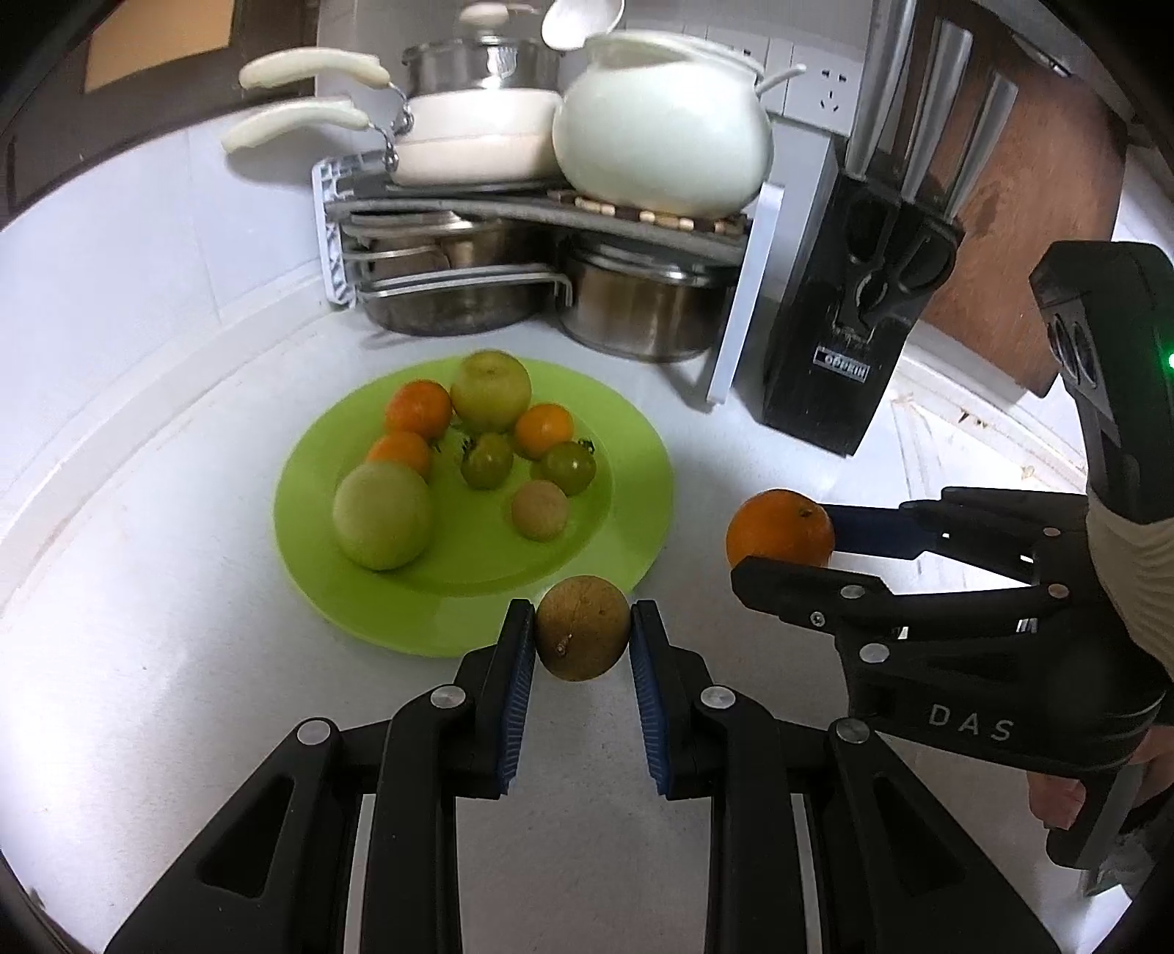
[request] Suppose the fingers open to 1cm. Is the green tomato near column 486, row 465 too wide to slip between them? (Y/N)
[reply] Y.
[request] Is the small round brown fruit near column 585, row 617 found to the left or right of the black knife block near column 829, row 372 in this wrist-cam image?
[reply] Left.
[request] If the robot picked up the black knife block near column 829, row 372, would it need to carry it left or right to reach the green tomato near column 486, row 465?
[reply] Left.
